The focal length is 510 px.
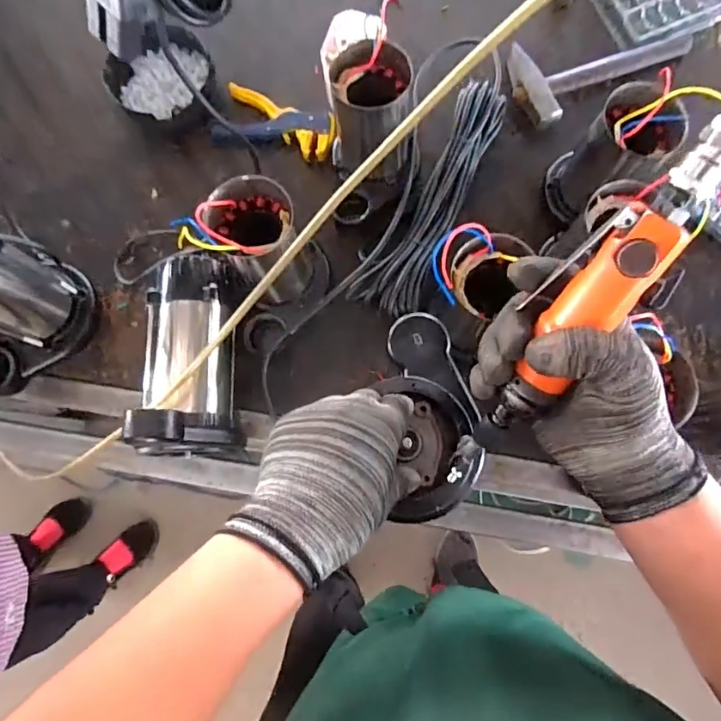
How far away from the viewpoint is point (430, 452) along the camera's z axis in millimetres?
419

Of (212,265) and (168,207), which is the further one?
(168,207)

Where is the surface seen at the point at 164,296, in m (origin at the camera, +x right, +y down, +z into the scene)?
(-0.230, -0.076, 0.612)

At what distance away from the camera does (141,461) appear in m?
0.649

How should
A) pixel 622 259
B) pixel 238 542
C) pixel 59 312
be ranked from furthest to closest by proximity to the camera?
pixel 59 312, pixel 238 542, pixel 622 259

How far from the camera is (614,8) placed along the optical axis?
744mm

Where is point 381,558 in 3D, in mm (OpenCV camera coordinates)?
(62, 553, 1423)

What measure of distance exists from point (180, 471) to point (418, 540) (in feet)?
3.014

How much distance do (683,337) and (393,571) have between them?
3.405ft

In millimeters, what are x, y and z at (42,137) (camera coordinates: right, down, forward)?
(-458, -322, 759)

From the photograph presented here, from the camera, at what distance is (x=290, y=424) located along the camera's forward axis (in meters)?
0.345

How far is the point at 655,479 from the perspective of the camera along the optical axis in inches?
11.55

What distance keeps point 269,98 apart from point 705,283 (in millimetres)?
669

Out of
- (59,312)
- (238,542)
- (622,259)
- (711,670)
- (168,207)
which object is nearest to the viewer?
(622,259)

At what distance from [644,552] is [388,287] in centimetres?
41.0

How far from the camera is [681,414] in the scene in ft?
1.594

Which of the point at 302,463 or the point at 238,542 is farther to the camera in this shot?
the point at 302,463

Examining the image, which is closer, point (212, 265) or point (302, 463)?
point (302, 463)

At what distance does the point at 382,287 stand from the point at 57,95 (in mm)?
557

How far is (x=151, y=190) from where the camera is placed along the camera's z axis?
0.739 metres

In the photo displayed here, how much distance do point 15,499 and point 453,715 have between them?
4.869ft

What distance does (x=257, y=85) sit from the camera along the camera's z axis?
2.478 feet

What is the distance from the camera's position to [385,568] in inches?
55.87
